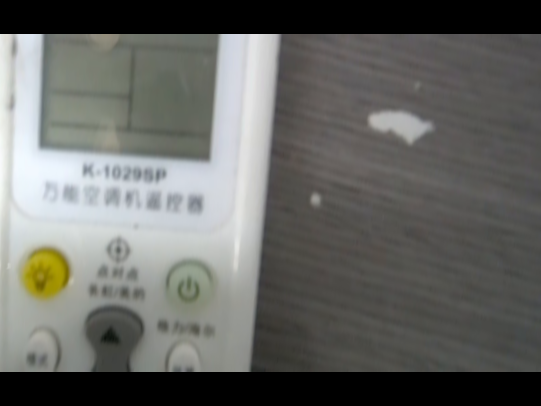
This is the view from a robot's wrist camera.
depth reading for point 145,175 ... 2.9 in
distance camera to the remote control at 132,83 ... 2.8 in
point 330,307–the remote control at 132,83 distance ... 2.6 in
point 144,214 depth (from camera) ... 3.0 in
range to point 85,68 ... 2.7 in
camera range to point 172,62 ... 2.8 in
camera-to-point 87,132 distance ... 2.8 in
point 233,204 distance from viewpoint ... 3.1 in
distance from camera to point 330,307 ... 4.4 in
